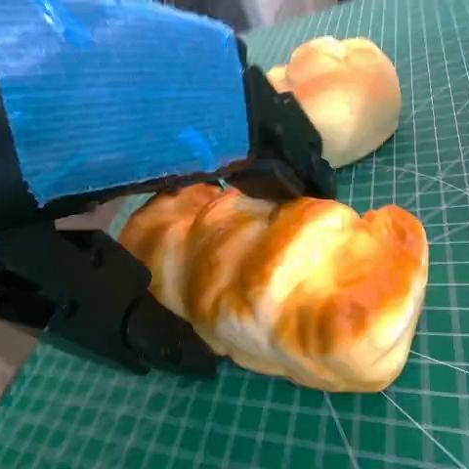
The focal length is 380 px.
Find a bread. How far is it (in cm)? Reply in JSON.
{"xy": [342, 82], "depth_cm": 17.6}
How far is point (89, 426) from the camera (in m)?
0.144
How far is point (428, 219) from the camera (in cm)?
15.4
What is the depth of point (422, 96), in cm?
21.6
